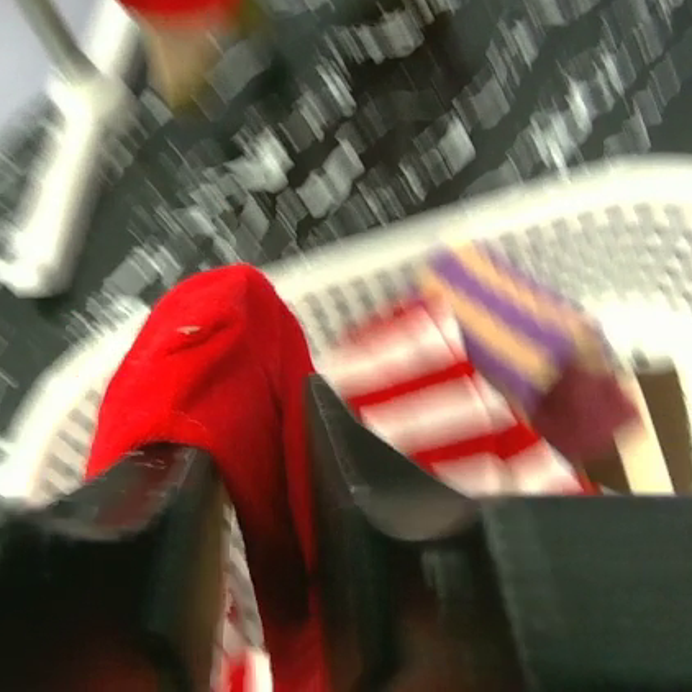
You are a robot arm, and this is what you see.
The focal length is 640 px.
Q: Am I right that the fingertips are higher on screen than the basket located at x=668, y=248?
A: No.
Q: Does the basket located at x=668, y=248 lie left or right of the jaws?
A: Right, I think.
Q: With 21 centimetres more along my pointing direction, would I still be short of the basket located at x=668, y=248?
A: no
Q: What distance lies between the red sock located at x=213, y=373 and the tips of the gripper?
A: About 0.033 metres straight-line.
